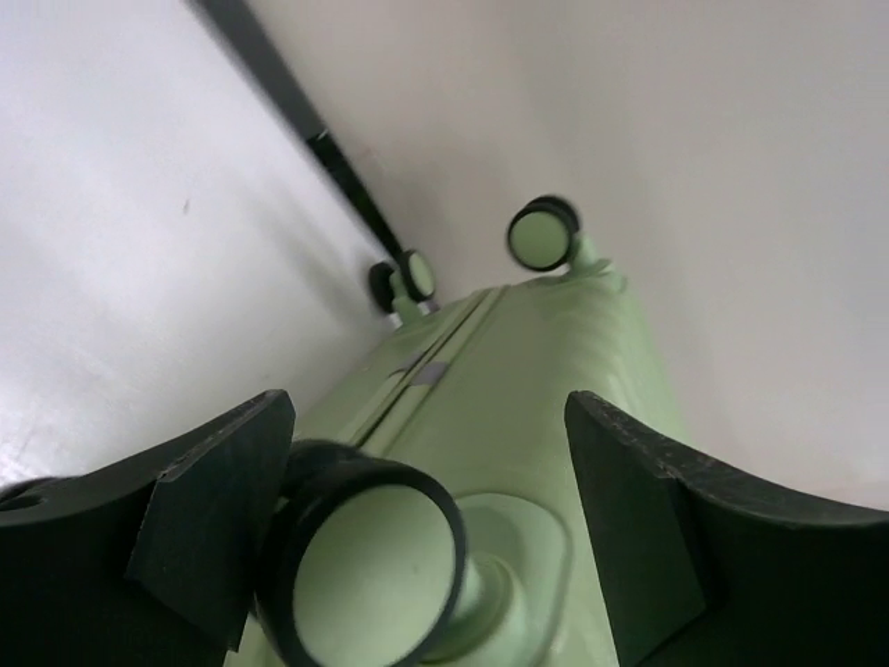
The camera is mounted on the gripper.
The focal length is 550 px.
How wide must the gripper open to fit around the wheel located at <542, 232>? [mm] Roughly is fine. Spell it out.
Answer:
Fifty-one millimetres.
